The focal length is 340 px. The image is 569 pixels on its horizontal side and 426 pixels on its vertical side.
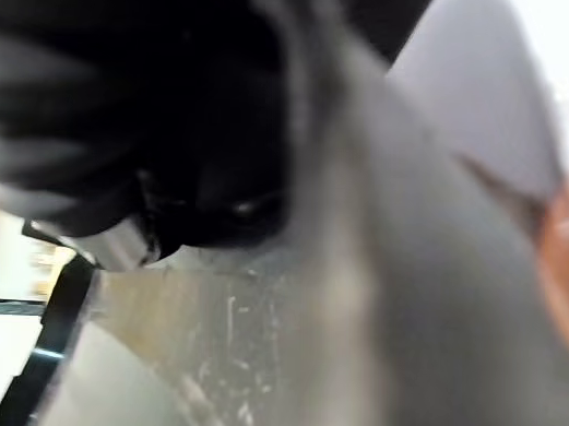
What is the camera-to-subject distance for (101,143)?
0.195ft

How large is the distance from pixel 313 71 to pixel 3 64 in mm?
69

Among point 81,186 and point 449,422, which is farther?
point 449,422

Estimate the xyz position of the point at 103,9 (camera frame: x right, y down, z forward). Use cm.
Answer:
(-2.4, -2.7, 4.4)

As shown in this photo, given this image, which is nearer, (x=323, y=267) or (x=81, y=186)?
(x=81, y=186)

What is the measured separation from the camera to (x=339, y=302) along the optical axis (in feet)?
0.42

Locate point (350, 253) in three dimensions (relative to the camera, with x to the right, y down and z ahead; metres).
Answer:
(0.024, 0.015, 0.130)

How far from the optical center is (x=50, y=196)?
0.06m

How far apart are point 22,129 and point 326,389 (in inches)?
4.74

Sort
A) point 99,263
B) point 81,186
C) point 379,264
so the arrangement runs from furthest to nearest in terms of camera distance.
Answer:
point 379,264, point 99,263, point 81,186

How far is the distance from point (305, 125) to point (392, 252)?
0.06 m

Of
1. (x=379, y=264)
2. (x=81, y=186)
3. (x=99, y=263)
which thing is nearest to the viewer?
(x=81, y=186)

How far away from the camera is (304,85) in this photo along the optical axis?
0.09m

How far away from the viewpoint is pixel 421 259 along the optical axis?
0.12m

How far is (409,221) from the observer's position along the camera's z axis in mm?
130

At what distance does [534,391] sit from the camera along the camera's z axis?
99 mm

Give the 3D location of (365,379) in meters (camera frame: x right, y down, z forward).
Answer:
(0.026, 0.055, 0.116)

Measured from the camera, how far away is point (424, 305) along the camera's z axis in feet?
0.39

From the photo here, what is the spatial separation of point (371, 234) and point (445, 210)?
0.03 m

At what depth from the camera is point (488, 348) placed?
107 millimetres

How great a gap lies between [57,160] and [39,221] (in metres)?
0.02

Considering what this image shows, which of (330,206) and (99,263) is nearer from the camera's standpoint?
(99,263)

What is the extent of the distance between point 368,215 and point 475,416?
0.07m
